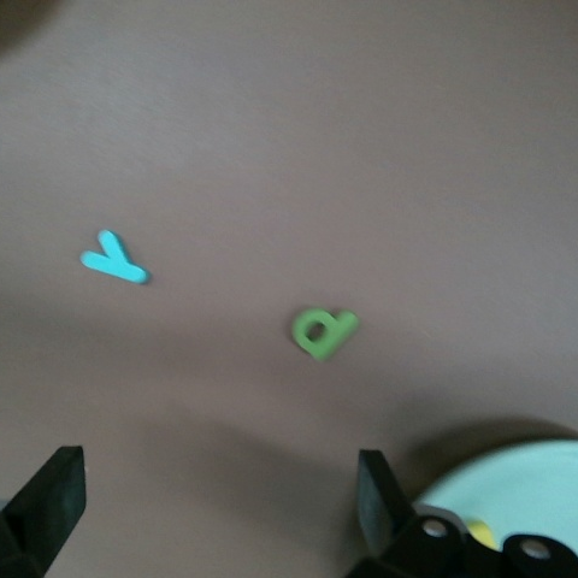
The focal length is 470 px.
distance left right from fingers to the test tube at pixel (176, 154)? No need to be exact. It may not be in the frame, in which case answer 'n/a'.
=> n/a
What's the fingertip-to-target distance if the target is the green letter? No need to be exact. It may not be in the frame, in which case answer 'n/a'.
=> Roughly 4 inches.
